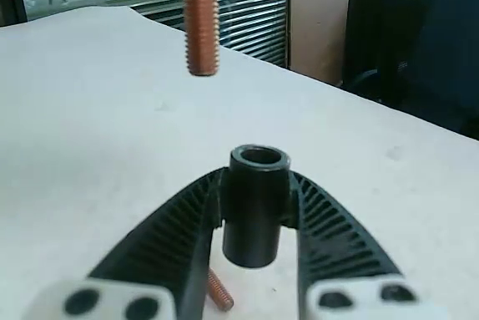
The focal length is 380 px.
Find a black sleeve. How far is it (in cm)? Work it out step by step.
Pixel: (254, 212)
Edge pixels: (256, 145), (256, 267)
Apparent size = 267 - 145 = 122 px
Actual size ≈ 4.2 cm
Distance = focal length × actual size / apparent size = 380 × 4.2 / 122 = 13.1 cm
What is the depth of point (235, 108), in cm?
44.7
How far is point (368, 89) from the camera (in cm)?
74.9
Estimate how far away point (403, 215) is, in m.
0.31
